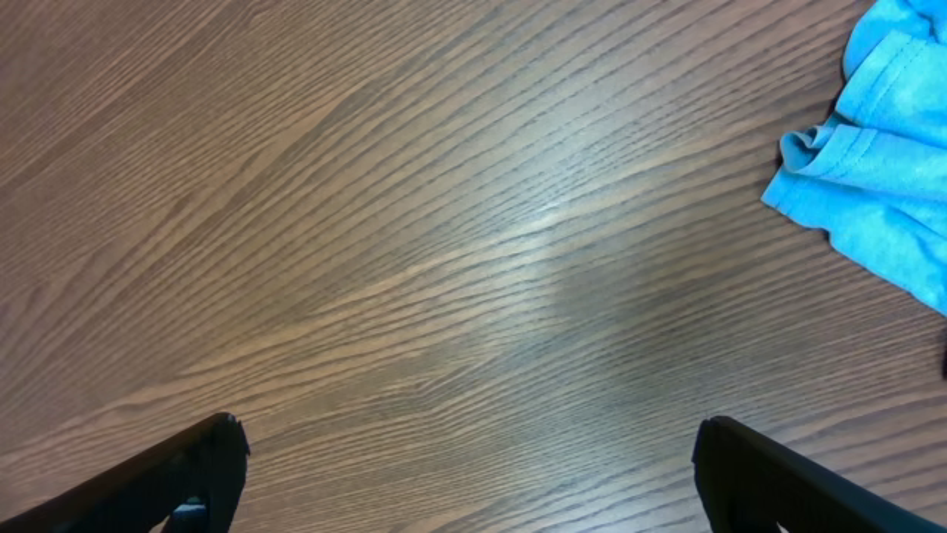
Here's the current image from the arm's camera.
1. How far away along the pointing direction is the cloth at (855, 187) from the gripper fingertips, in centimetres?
15.3 cm.
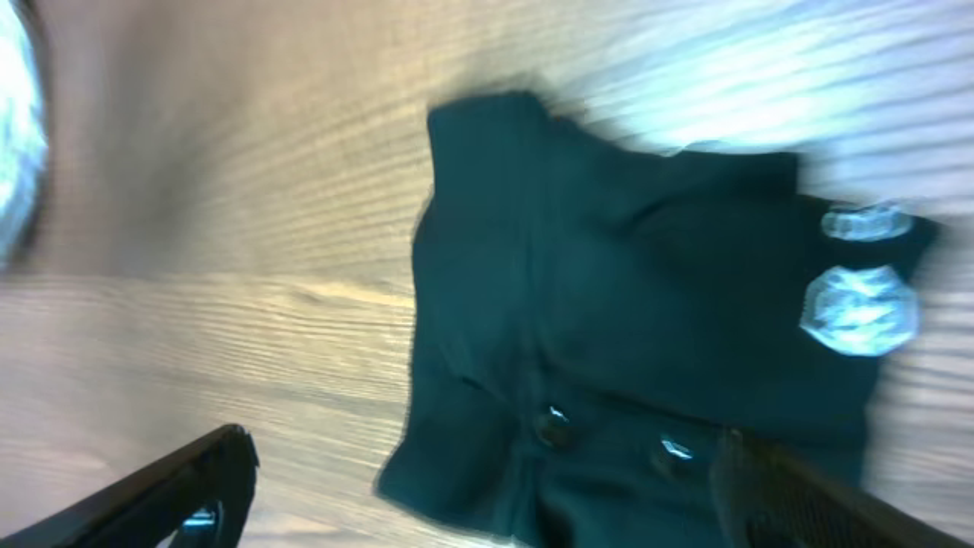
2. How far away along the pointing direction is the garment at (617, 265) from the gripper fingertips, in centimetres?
7.3 cm.
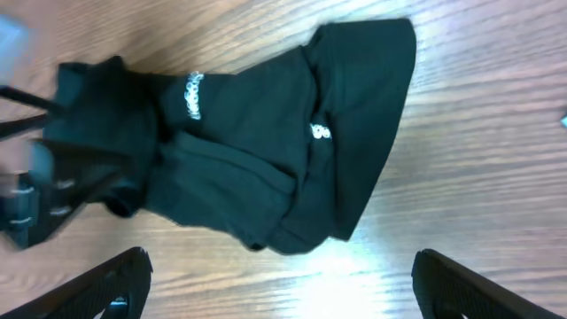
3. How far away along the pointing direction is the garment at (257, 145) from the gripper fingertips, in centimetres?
15.5 cm.
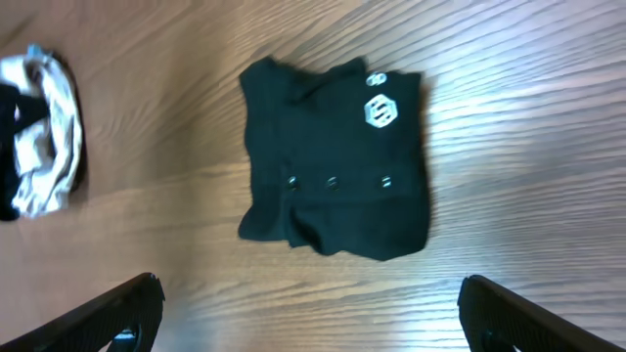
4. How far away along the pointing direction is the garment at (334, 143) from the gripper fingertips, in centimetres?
17.4 cm.
